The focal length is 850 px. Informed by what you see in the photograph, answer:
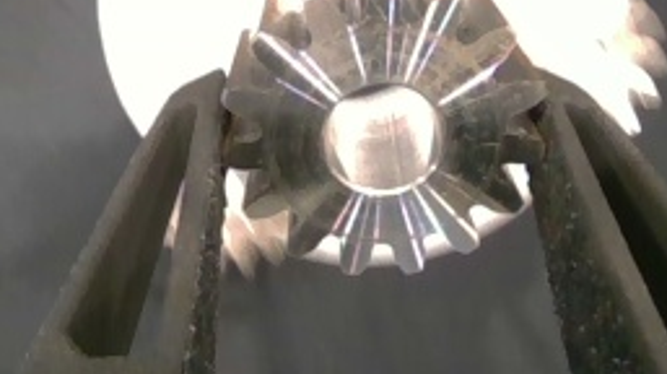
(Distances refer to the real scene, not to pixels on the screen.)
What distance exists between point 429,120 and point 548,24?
105 mm

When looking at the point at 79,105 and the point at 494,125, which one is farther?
the point at 79,105

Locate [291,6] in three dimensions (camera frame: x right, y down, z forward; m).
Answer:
(-0.006, -0.024, 0.112)

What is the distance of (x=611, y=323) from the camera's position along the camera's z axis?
0.089 m

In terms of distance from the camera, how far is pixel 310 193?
0.113 meters

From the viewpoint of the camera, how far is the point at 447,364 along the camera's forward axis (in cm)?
26.5

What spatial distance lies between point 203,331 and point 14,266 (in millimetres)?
196

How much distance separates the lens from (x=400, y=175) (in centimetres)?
11.1

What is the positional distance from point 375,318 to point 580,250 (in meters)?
0.166

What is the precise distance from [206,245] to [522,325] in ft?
0.608

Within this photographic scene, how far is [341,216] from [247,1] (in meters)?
0.126

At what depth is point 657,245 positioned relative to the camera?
9.4 cm

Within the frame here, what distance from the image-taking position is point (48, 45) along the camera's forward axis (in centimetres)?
24.3

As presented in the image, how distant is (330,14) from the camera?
109 millimetres

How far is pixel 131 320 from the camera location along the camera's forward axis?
0.088m

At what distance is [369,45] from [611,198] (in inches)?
1.38

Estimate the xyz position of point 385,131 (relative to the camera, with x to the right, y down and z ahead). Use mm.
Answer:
(7, -7, 110)

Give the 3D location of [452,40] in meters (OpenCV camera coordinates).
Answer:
(0.015, -0.019, 0.110)

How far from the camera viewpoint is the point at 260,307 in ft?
0.861
